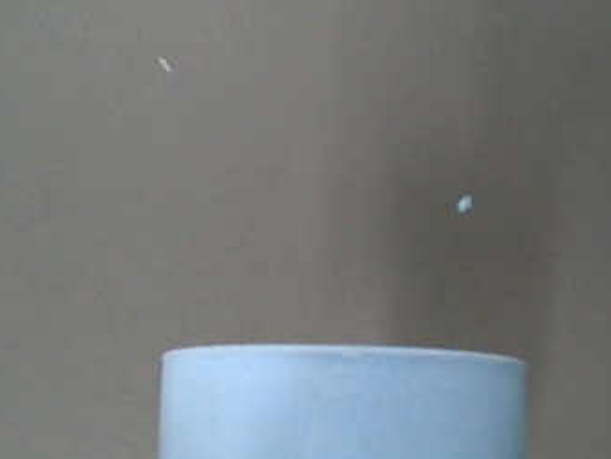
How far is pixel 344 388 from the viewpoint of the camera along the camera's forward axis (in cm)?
11.2

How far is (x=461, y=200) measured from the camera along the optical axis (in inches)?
12.95

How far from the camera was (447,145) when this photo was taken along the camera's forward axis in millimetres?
332

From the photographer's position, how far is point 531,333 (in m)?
0.322

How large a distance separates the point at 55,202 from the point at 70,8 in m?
0.090

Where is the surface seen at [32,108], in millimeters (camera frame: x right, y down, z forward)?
(-122, -54, 335)

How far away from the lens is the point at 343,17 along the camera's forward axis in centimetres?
34.0

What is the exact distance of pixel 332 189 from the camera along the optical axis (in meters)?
0.330

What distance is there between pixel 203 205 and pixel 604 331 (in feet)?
0.645

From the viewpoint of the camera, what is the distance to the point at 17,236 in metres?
0.329

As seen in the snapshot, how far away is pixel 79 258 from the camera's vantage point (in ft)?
1.074

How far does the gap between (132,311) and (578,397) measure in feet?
0.687

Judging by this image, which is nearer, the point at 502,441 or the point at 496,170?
the point at 502,441

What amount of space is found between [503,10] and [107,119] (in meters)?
0.194

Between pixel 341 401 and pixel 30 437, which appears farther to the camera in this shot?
pixel 30 437

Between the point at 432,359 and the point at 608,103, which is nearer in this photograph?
the point at 432,359

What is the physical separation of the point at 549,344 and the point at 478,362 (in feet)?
0.725

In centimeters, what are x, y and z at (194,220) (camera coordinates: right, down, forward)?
(-4.9, -0.4, 32.9)

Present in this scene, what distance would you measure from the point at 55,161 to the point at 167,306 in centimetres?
8.2

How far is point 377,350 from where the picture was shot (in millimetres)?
113

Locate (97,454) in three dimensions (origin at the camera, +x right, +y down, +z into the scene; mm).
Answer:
(-91, 100, 317)
